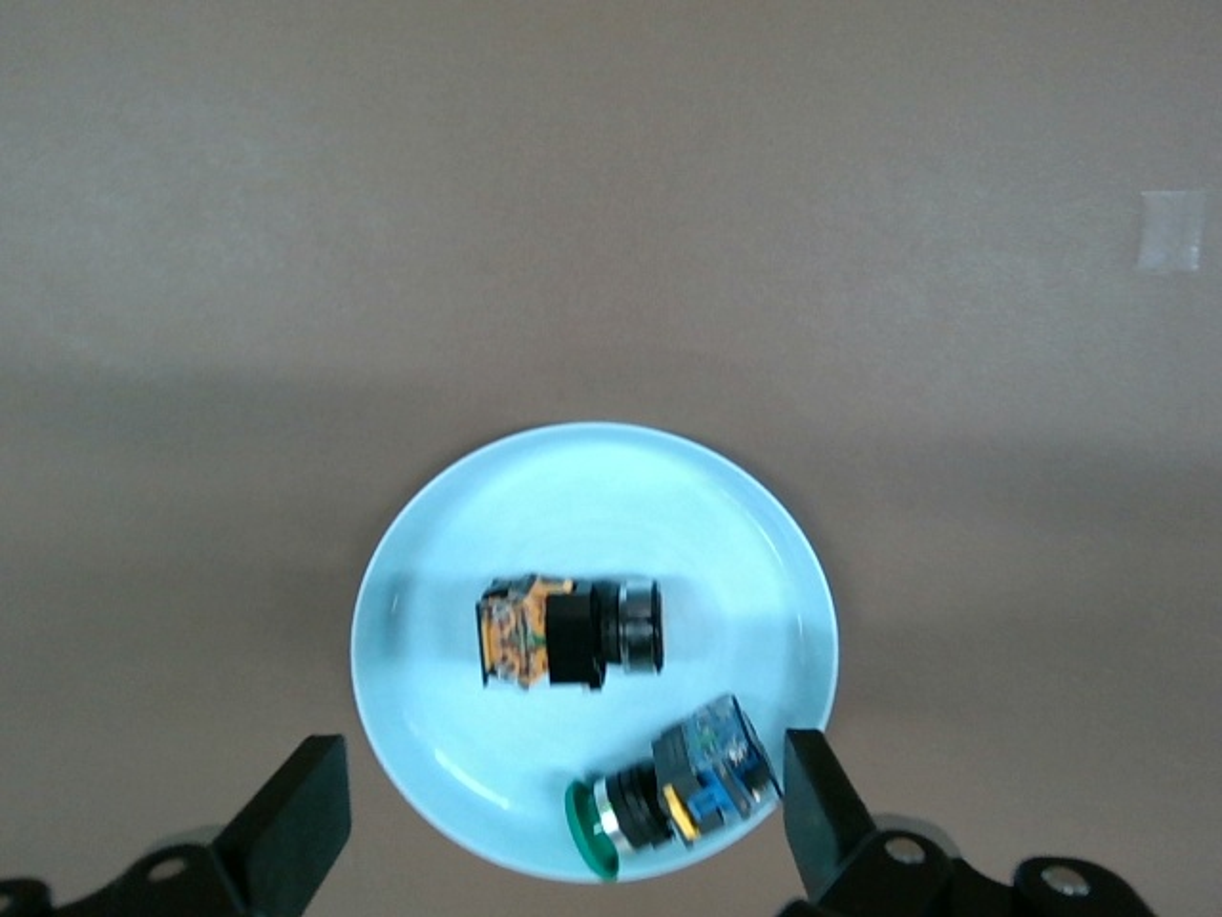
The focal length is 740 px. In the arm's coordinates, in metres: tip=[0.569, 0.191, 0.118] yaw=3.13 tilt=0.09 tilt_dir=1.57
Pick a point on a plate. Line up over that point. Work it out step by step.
Plate: pixel (617, 501)
Going straight down, the gripper lands at: (588, 580)
Gap right in the image ≈ 0.012 m
Gap up in the image ≈ 0.026 m
Image right, in the arm's axes = (cos(yaw), sin(yaw)) = (cos(3.13), sin(3.13)) = (-1.000, 0.012)
Image up, in the arm's axes = (-sin(yaw), cos(yaw)) = (-0.012, -1.000)
Move = gap right × image right + gap up × image up = 0.012 × (-1.000, 0.012) + 0.026 × (-0.012, -1.000) = (-0.012, -0.026) m
Goal = tip + move = (0.569, 0.191) + (-0.012, -0.026) = (0.557, 0.165) m
Length of the move = √((-0.012)² + (-0.026)²) = 0.029 m
Already lined up (within 0.02 m)? 0.029 ≥ 0.02, so no
